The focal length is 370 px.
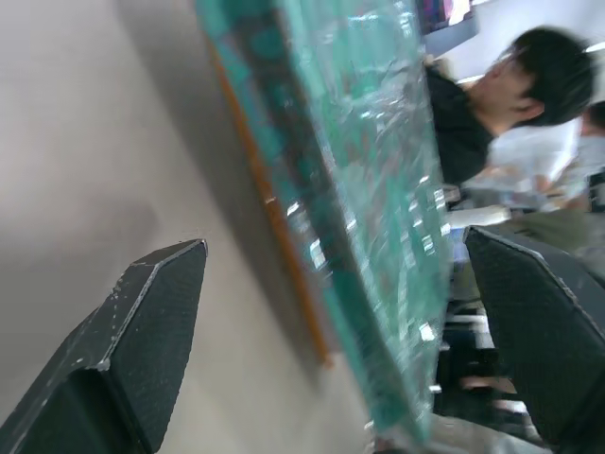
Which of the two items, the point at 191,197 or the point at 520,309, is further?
the point at 191,197

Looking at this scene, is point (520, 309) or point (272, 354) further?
point (272, 354)

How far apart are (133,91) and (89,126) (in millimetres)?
21

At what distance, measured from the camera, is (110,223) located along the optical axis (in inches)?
4.01

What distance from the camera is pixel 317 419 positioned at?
0.645 feet

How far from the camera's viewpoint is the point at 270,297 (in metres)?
0.169

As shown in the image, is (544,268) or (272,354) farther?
(272,354)

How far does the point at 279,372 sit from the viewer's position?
169mm

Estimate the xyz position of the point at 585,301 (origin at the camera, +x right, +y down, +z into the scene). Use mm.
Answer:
(48, 12, 62)

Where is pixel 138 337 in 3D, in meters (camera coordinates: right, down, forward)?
(-0.028, 0.018, 0.062)

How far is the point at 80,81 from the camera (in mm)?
100

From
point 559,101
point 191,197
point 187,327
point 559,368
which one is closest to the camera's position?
point 559,368

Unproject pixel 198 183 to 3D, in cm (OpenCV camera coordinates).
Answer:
(-3.8, -1.6, 13.5)

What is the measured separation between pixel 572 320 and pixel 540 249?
1.8cm

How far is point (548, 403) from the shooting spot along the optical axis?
68 mm

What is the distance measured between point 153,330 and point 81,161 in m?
0.056

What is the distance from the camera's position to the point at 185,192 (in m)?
0.129

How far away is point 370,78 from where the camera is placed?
15.2 centimetres

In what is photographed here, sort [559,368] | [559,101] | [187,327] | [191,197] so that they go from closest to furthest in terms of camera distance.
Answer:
[559,368]
[187,327]
[191,197]
[559,101]

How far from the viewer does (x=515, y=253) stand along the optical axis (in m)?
0.078

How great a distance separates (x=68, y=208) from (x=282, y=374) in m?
0.118
